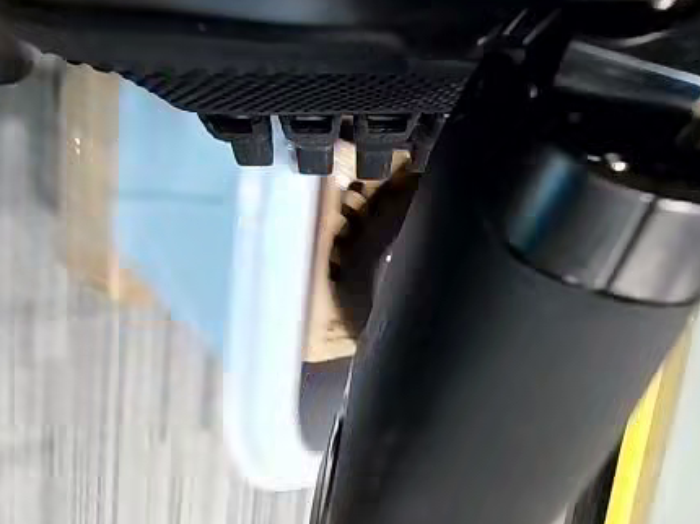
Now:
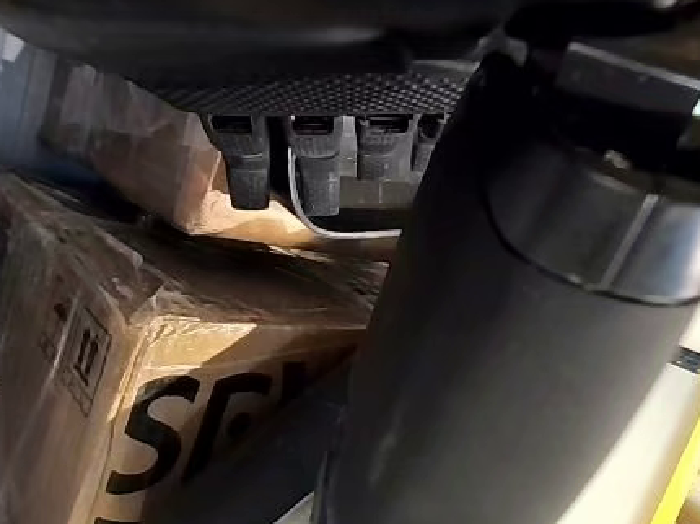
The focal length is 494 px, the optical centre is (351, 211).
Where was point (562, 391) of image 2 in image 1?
on the gripper
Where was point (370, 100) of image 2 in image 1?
on the gripper
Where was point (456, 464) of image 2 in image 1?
on the gripper
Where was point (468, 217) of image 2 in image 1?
on the gripper
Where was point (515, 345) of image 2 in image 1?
on the gripper
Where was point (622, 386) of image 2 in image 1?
on the gripper
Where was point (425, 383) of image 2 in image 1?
on the gripper
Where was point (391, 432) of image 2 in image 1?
on the gripper
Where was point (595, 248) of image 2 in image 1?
on the gripper
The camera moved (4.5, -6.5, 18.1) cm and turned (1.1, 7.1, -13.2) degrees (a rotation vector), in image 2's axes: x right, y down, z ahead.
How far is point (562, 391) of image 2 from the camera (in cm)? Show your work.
In image 1: it moves with the camera, so can't triangulate
Depth by eye ≈ 6.3 cm
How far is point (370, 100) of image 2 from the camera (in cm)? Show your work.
In image 1: it moves with the camera, so can't triangulate
Depth by eye ≈ 8.8 cm
